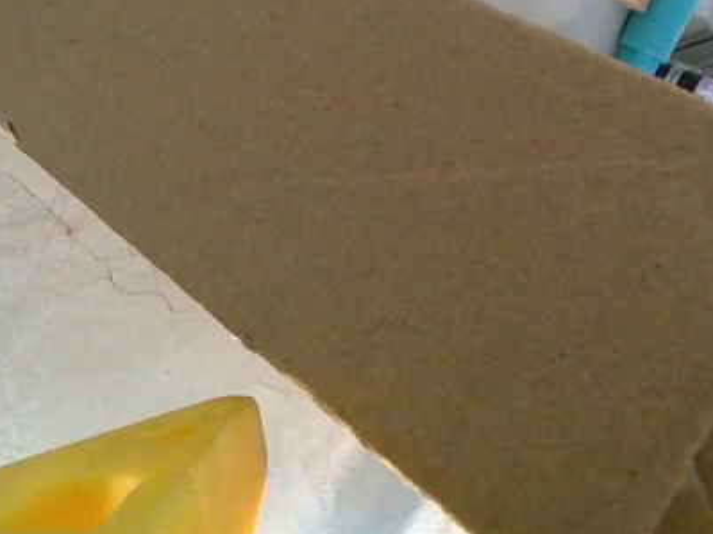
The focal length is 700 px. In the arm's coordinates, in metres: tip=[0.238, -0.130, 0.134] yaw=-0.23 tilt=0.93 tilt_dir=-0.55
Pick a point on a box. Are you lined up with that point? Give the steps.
Box: at (401, 224)
Going straight down, the gripper lands at: (13, 107)
Offset right in the image ≈ 0.005 m
Offset up in the image ≈ 0.027 m, after correcting for the viewing angle (in raw pixels, the point is below the landing spot)
Image right, in the arm's axes = (cos(yaw), sin(yaw)) = (cos(-0.23), sin(-0.23)) = (0.974, -0.228)
Image up, in the arm's axes = (-sin(yaw), cos(yaw)) = (0.228, 0.974)
Move = offset right * image right + offset up * image up = 0.005 * (0.974, -0.228) + 0.027 * (0.228, 0.974) = (0.011, 0.025) m
New position = tip + move = (0.238, -0.130) + (0.011, 0.025) = (0.249, -0.105) m
Length of the move = sqrt(0.011^2 + 0.025^2) = 0.027 m
Lined up (within 0.02 m)? 0.027 >= 0.02, so no
